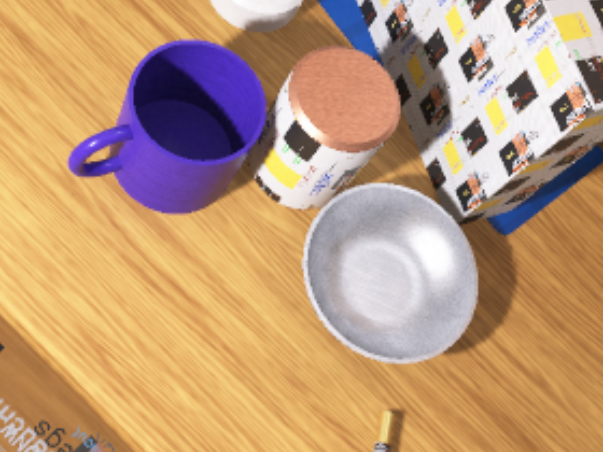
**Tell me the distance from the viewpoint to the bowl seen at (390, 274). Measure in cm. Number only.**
74.6

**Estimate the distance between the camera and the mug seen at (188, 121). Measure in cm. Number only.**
74.0

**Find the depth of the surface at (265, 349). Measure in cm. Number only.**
70.6

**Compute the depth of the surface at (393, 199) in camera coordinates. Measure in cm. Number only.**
74.2

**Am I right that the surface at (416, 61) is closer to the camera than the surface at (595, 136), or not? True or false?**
False

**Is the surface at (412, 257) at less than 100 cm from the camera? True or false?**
True

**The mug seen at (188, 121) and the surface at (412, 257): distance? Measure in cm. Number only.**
18.3

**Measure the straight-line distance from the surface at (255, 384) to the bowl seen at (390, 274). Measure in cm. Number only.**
12.4

